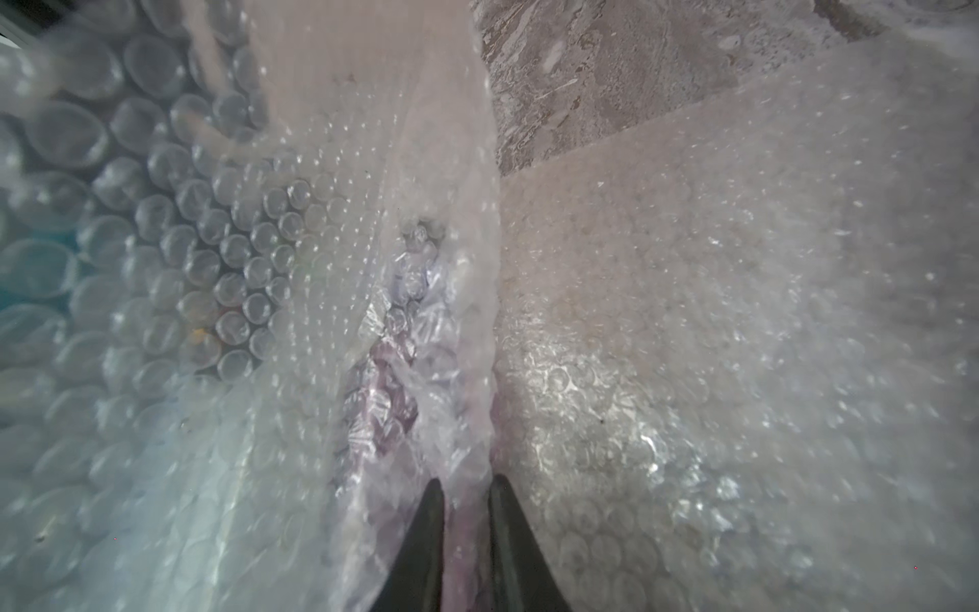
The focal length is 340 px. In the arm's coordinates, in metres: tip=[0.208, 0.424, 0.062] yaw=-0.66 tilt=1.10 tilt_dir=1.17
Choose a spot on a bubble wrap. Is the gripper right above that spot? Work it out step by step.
Bubble wrap: pixel (688, 319)
Going straight down, the gripper lands at: (528, 508)
Offset right in the image ≈ 0.072 m
Offset up in the image ≈ 0.059 m
Image right, in the arm's axes = (cos(yaw), sin(yaw)) = (cos(-0.66), sin(-0.66)) = (0.790, -0.613)
Image up, in the arm's axes = (-sin(yaw), cos(yaw)) = (0.613, 0.790)
Move = offset right × image right + offset up × image up = 0.072 × (0.790, -0.613) + 0.059 × (0.613, 0.790) = (0.093, 0.002) m
Goal = tip + move = (0.208, 0.424) + (0.093, 0.002) = (0.301, 0.426) m
Length of the move = √(0.093² + 0.002²) = 0.093 m
Lined up (within 0.02 m)? 0.093 ≥ 0.02, so no
